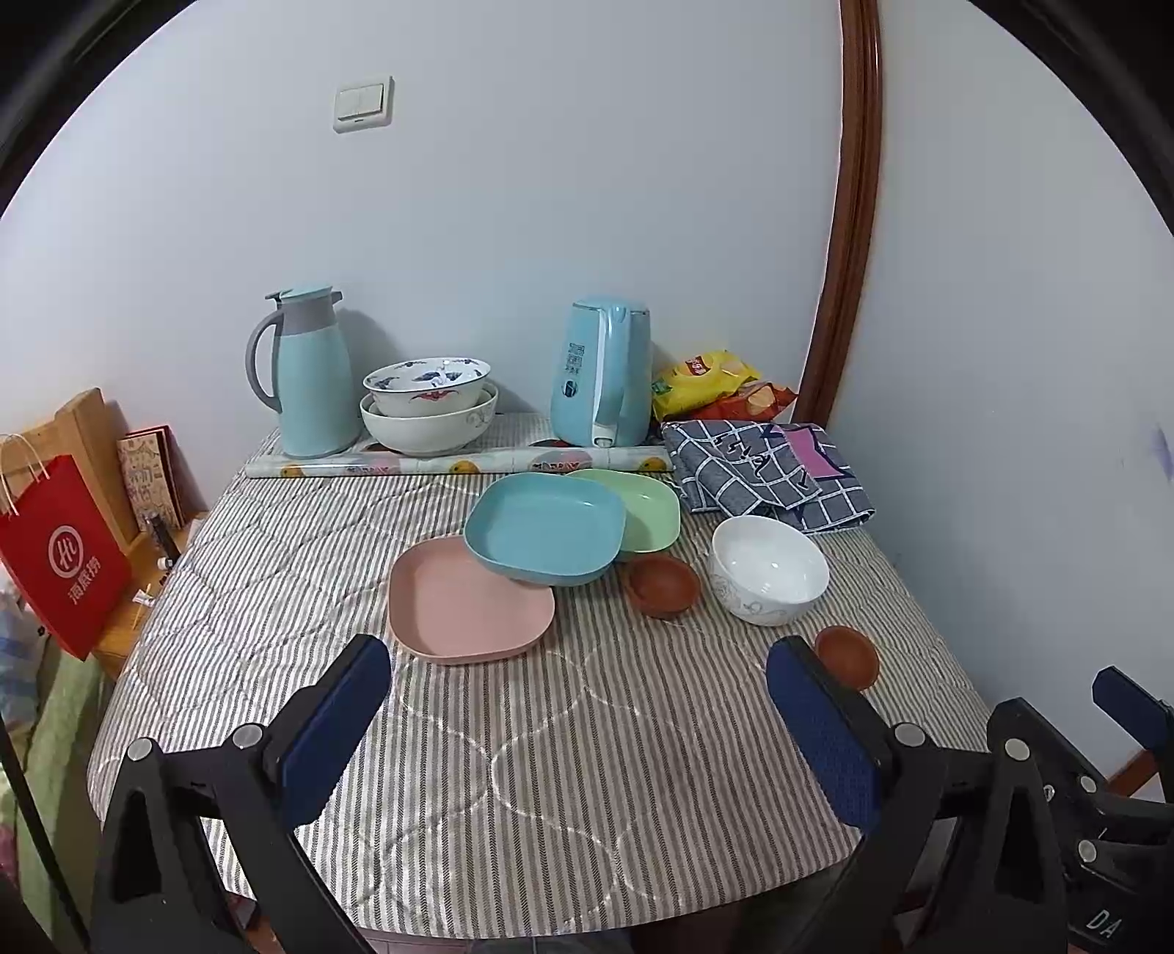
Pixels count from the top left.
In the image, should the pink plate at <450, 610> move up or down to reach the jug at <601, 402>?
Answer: up
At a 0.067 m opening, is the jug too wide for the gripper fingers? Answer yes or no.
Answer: yes
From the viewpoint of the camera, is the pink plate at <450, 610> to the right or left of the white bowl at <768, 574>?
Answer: left
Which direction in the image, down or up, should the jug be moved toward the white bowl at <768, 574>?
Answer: down
